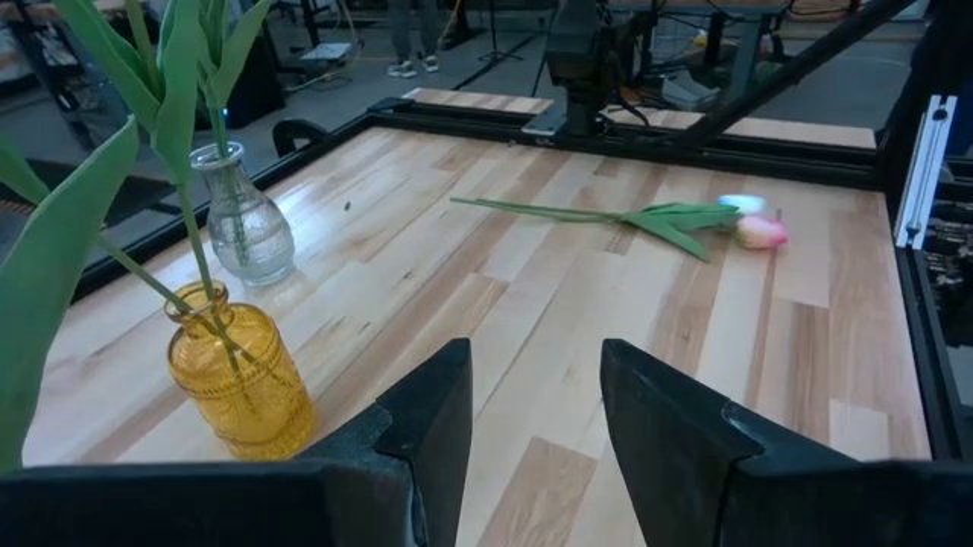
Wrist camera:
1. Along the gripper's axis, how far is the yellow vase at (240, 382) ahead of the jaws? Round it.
6 in
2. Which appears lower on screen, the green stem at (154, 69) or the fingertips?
the fingertips
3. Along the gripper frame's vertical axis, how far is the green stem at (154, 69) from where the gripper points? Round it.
up by 3 in
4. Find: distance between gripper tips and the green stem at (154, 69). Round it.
8 in
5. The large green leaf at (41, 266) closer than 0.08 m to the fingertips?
no
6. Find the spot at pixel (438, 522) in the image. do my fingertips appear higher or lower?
higher
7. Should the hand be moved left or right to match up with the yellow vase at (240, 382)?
left
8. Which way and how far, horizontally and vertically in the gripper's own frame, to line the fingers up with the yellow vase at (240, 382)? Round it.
left by 6 in and down by 4 in
